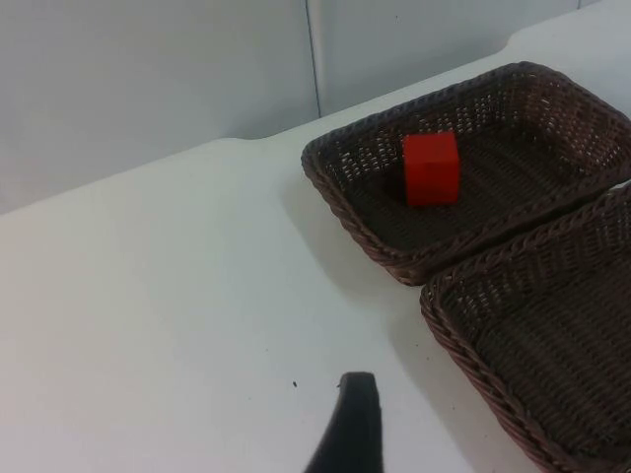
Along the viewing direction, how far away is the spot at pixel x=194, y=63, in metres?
0.649 m
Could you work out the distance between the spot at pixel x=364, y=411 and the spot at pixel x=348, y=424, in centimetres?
0.6 cm
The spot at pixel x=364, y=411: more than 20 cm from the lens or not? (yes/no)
No
